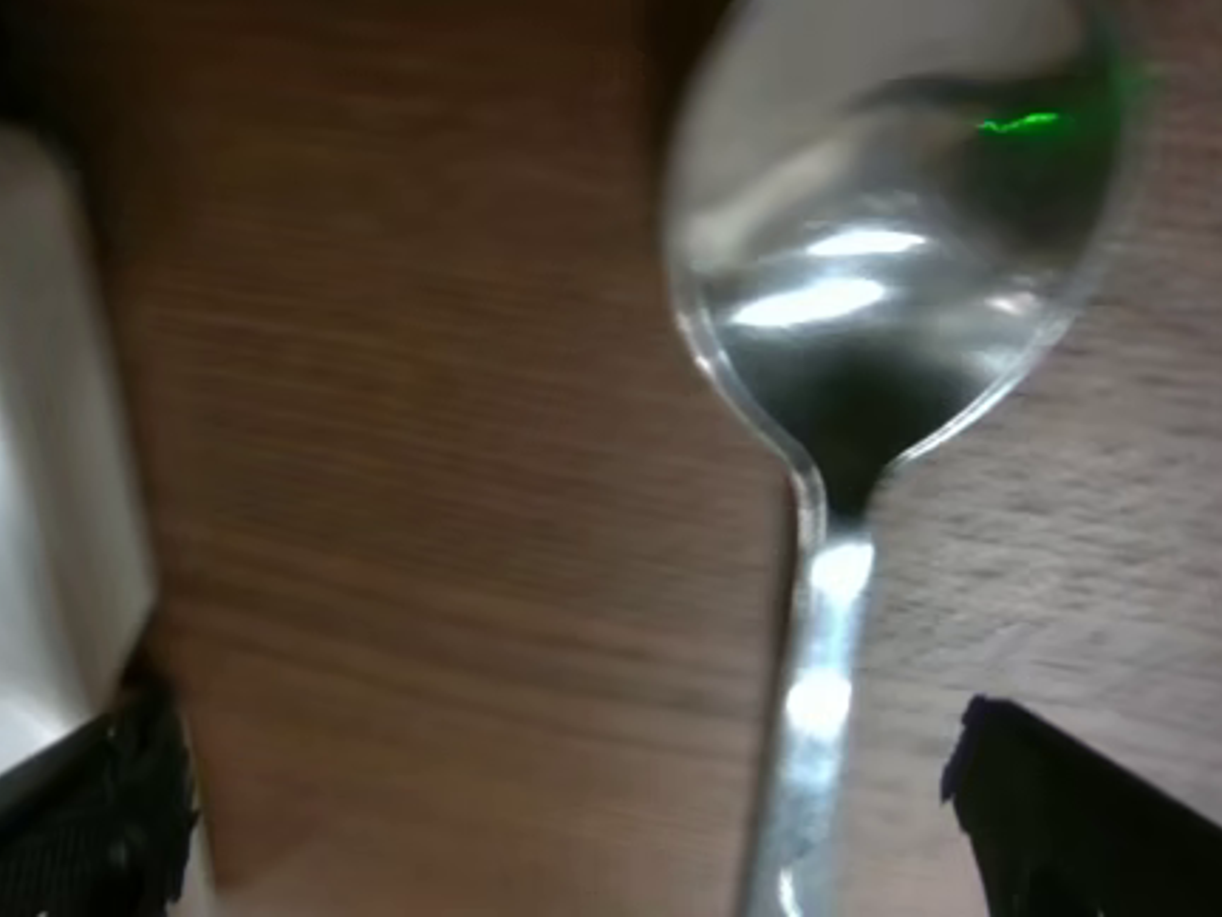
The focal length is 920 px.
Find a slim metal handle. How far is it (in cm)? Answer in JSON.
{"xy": [833, 652], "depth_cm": 13.3}
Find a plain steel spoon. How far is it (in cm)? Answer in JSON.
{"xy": [900, 140], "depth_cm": 9.7}
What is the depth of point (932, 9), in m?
0.090
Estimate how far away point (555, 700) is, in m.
0.151
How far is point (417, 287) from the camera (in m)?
0.117
